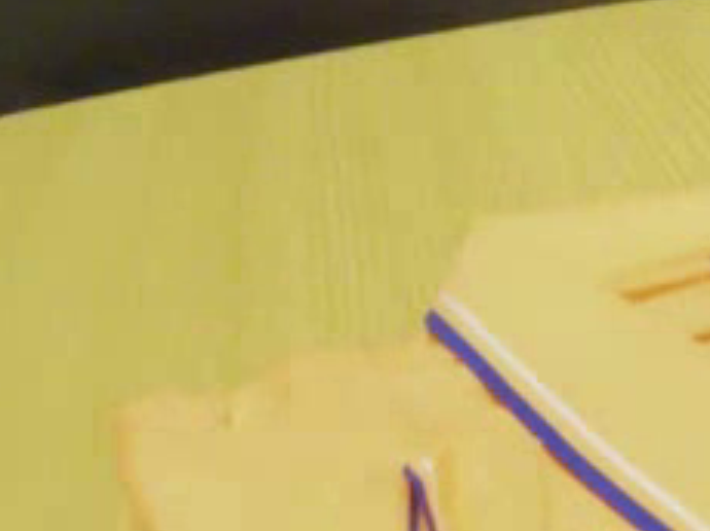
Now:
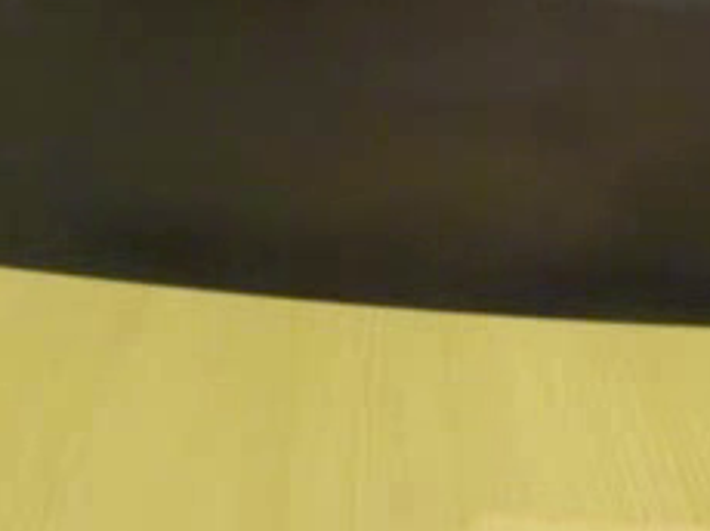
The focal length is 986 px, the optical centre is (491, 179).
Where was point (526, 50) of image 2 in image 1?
out of view
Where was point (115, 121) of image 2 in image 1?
out of view
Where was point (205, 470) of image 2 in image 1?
[153, 261]
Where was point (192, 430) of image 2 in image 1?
[136, 224]
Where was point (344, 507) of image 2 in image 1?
[321, 260]
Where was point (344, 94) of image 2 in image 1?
out of view
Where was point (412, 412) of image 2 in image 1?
[388, 145]
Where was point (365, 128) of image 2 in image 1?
out of view
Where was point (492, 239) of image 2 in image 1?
out of view
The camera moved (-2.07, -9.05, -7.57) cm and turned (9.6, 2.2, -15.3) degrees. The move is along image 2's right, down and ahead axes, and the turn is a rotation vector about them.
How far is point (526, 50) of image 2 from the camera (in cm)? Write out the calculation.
In image 1: out of view, so can't triangulate
Estimated depth ≈ 54.3 cm
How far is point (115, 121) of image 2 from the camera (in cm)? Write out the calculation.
In image 1: out of view, so can't triangulate
Estimated depth ≈ 54.6 cm
